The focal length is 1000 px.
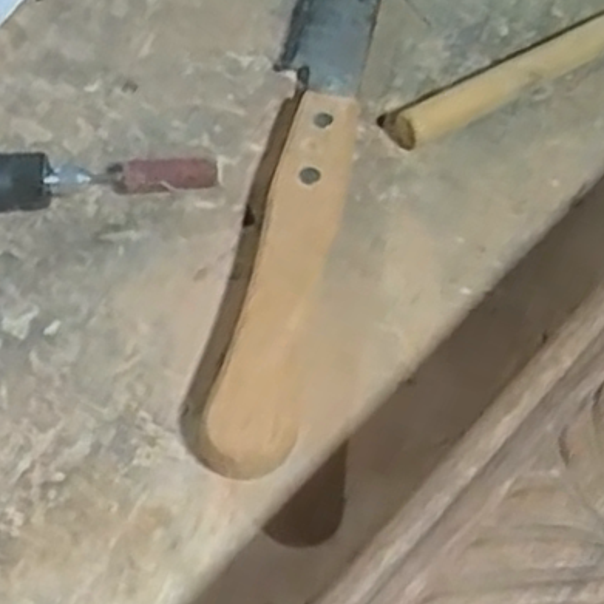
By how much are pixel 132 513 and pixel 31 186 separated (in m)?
0.118

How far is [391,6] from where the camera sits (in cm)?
41.1

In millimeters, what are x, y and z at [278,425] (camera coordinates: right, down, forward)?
(-7, 37, 303)

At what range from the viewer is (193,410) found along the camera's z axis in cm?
32.5

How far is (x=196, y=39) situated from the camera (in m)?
0.403

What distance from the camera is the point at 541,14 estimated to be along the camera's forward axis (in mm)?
404

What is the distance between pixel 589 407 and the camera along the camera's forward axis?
27.9 centimetres

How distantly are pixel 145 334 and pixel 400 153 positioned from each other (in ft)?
0.381

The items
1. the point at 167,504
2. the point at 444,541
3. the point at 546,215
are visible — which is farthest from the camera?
the point at 546,215

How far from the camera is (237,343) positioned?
1.047ft

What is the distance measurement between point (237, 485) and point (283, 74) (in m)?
0.168

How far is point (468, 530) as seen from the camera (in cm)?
26.3

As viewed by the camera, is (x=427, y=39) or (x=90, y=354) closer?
(x=90, y=354)

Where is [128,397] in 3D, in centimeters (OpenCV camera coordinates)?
(-5.6, 3.1, 33.0)

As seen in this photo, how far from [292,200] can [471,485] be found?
0.409 ft

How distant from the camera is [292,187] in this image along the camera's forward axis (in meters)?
0.348

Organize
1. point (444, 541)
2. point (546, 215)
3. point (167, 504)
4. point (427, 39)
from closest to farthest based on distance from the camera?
1. point (444, 541)
2. point (167, 504)
3. point (546, 215)
4. point (427, 39)

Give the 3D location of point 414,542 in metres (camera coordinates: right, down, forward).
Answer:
(0.029, 0.062, 0.259)

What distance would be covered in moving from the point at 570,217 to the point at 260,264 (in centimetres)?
11.7

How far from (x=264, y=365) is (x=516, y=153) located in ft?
0.445

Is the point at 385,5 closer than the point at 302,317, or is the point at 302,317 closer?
the point at 302,317

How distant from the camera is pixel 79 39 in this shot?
1.331 ft
